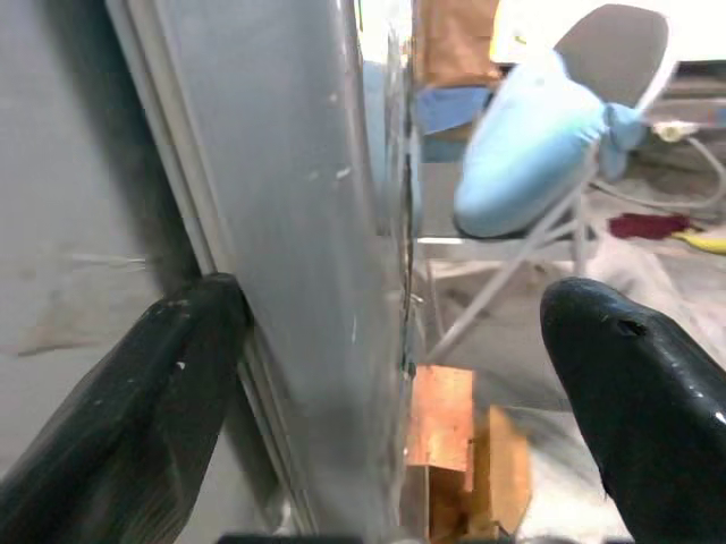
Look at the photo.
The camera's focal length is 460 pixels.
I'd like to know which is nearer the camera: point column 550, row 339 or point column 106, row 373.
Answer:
Point column 106, row 373
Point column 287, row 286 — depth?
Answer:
0.091 m
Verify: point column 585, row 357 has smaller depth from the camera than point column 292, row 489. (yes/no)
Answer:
Yes
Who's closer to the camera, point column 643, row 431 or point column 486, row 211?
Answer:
Point column 643, row 431
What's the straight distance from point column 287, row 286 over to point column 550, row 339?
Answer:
0.058 m
